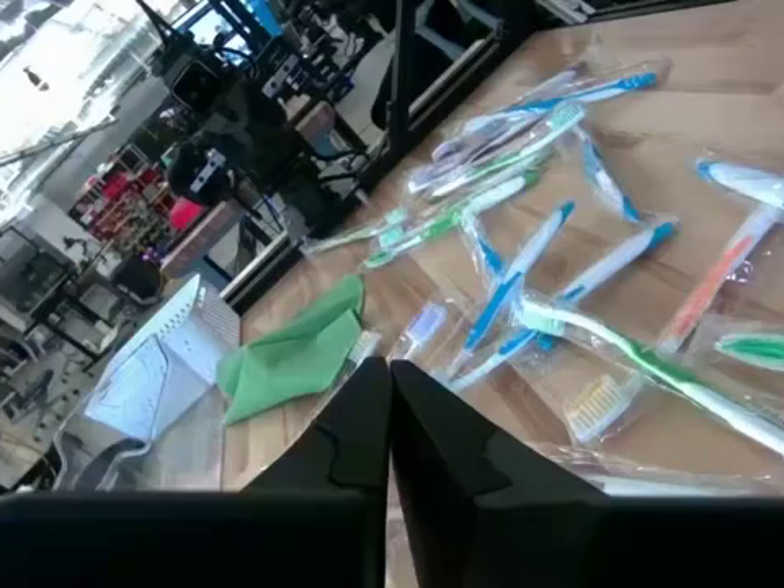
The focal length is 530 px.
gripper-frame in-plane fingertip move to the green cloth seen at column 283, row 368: left by 7.0 centimeters, down by 17.3 centimeters
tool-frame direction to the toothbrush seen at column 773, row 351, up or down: down
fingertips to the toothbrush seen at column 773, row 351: 19.0 centimeters
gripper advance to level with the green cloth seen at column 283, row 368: 34.4 centimeters
